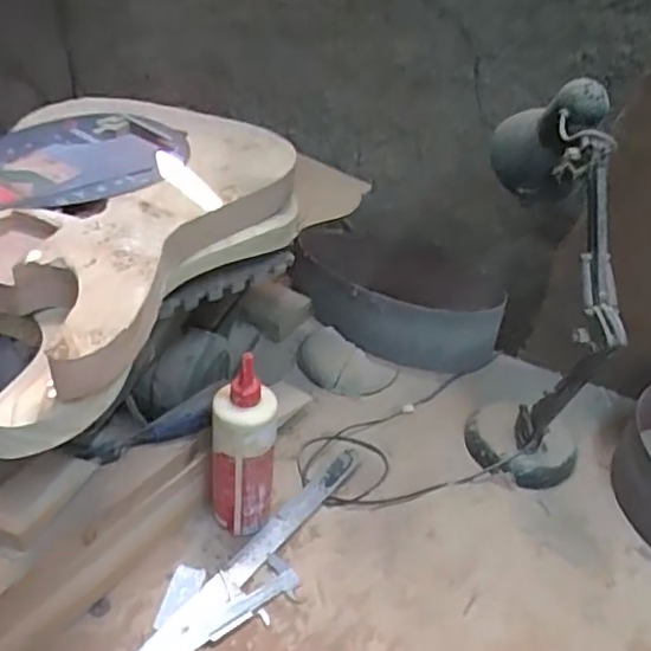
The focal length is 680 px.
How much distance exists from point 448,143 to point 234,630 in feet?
2.497

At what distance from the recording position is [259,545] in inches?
29.92

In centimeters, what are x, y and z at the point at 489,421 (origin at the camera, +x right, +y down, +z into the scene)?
(22.1, 13.0, 91.9)

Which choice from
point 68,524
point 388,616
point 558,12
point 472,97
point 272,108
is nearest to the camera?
point 68,524

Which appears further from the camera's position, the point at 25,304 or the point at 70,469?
the point at 70,469

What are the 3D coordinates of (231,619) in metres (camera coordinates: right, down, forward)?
(-0.095, 0.298, 0.692)

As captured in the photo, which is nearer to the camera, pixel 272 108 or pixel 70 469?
pixel 70 469

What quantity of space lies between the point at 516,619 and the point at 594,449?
0.287 meters

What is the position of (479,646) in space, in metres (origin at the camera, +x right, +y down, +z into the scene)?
(0.157, 0.326, 0.693)

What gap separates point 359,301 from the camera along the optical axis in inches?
39.86

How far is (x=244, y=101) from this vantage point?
44.04 inches

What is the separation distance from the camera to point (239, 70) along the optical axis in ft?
3.552

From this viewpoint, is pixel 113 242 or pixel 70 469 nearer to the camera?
pixel 113 242

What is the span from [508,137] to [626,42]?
0.763 feet

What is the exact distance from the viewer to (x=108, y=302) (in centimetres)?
51.1

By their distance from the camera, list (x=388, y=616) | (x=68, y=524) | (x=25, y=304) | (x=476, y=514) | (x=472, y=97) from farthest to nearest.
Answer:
1. (x=472, y=97)
2. (x=476, y=514)
3. (x=388, y=616)
4. (x=68, y=524)
5. (x=25, y=304)

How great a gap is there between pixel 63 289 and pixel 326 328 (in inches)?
21.81

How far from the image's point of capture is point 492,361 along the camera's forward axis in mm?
1059

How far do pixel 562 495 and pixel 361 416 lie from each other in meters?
0.278

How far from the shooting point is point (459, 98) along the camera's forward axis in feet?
3.388

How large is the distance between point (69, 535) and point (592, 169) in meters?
0.637

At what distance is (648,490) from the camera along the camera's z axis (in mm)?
799

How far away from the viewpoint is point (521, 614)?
0.724 m
